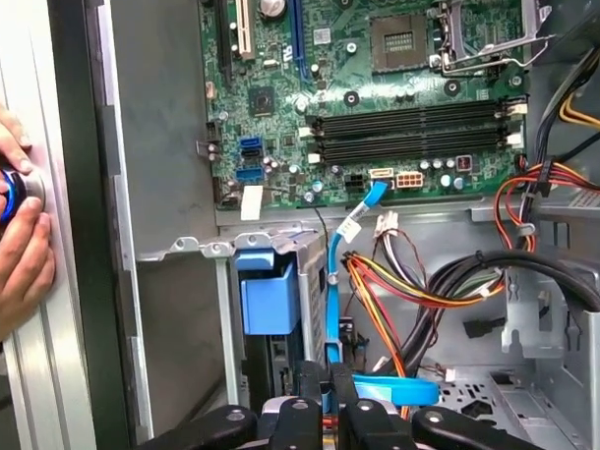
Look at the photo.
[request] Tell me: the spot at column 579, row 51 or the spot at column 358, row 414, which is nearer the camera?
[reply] The spot at column 358, row 414.
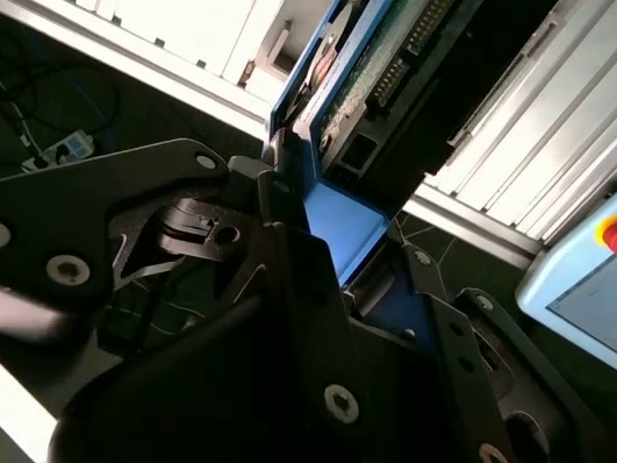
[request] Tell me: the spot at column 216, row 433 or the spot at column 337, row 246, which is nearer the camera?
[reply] The spot at column 216, row 433.
